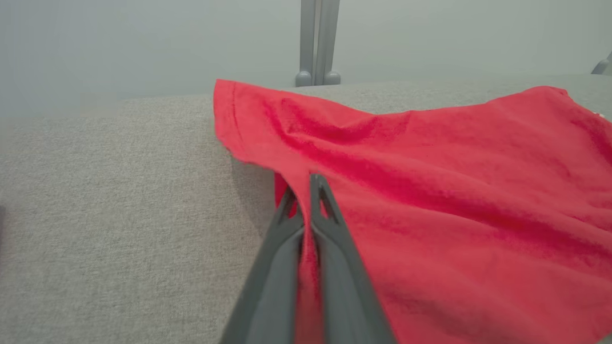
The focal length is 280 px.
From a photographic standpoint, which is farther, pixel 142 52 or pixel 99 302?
pixel 142 52

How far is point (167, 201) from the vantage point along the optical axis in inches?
8.38

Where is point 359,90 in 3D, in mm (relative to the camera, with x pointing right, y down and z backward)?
(69, -105, -360)

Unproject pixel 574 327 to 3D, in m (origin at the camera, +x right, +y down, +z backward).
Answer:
(0.160, 0.093, -0.163)

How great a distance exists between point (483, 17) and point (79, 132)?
32.30 inches

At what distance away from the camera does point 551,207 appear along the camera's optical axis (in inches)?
8.58

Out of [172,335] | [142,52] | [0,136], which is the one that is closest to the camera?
[172,335]

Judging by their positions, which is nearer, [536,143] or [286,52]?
[536,143]

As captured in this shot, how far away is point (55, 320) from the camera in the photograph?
15.3 cm

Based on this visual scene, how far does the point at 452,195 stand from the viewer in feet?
0.682

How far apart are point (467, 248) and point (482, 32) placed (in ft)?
2.316

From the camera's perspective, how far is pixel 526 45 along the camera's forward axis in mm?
733

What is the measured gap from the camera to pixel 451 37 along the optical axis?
0.671 metres

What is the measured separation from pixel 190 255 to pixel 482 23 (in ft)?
2.650

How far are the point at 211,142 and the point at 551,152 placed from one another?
12.61 inches

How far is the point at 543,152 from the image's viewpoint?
26.0 cm

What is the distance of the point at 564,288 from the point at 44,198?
379mm

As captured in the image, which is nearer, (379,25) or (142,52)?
(142,52)

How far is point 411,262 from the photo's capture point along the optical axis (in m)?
0.170

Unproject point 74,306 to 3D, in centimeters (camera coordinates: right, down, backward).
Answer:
(-13.8, 8.0, -15.9)

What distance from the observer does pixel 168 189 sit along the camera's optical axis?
22.2cm

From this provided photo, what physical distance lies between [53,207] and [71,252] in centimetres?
5.2

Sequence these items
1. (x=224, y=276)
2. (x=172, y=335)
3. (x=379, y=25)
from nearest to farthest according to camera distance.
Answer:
(x=172, y=335) → (x=224, y=276) → (x=379, y=25)
